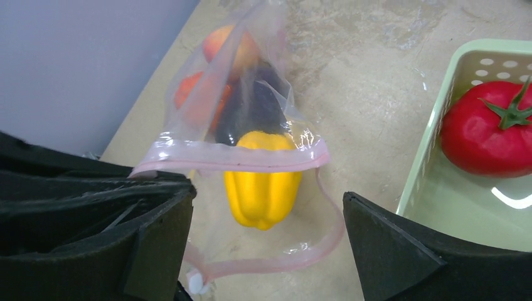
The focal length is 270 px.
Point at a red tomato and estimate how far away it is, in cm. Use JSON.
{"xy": [486, 128], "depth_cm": 20.2}
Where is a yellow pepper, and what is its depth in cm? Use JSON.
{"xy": [261, 192], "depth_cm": 23.8}
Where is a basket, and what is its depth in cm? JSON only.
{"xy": [488, 59], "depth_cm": 21.0}
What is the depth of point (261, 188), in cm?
23.9
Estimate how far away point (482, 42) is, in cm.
20.6
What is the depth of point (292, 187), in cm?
25.9
